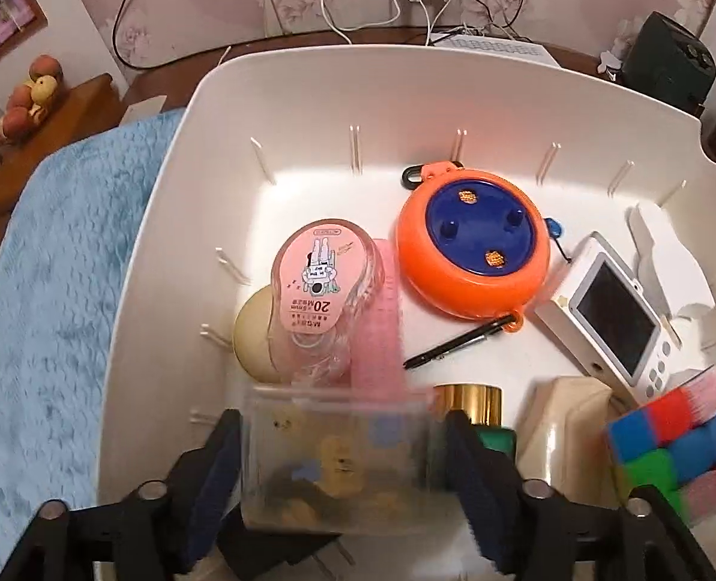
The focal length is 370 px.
Query: From the camera's viewpoint, is the surface at [618, 239] closer in than the surface at [353, 38]? True or false?
Result: true
Query: Can you tell if the surface at [482, 121] is closer to the camera than the surface at [183, 331]? True or false?
Result: false
Query: what is distance of the surface at [164, 40] to the camera
Answer in mm. Number only.
Result: 753
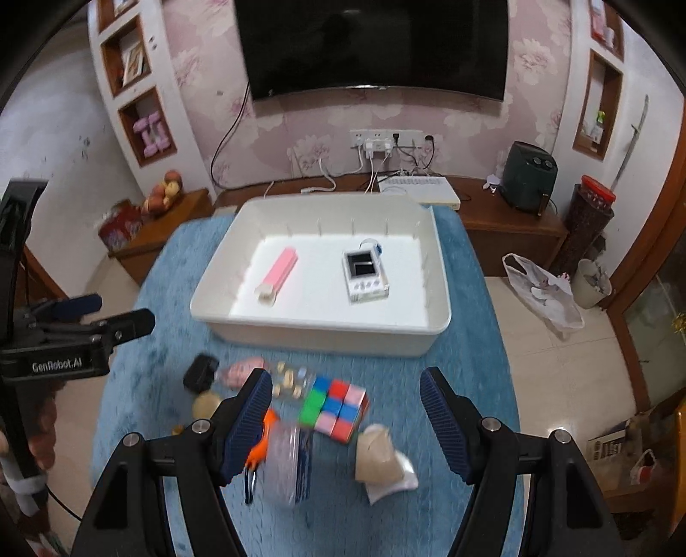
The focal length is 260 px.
Query: From the camera's viewpoint, is the surface at [176, 116] closer in than the surface at [522, 273]? True or false?
Result: true
Query: Can you tell if the surface at [483, 121] is closer to the camera than the surface at [189, 181]? True or false?
Result: true
Query: what is distance of the surface at [310, 142] to the camera
Answer in mm. Number only.
Result: 1050
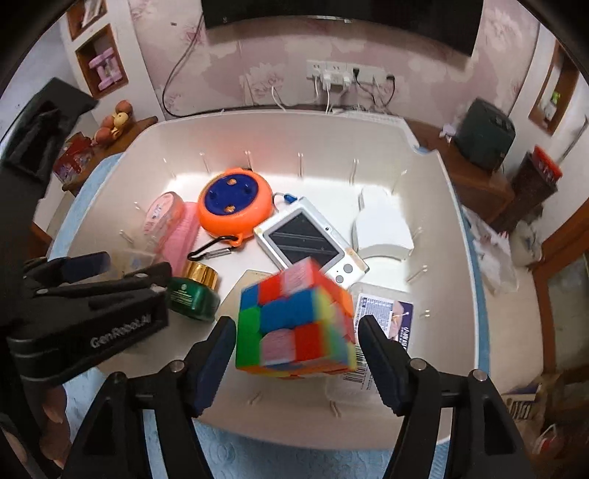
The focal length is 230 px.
Query: From the camera's viewpoint, is the surface at [225, 300] closer in than the surface at [318, 327]? True or false?
Result: false
Query: Can you tell if the surface at [419, 311] is closer to the camera than the surface at [302, 126]? True or false?
Result: true
Query: what is distance of the surface at [116, 334] to the camera
Answer in mm. Number only.
Result: 65
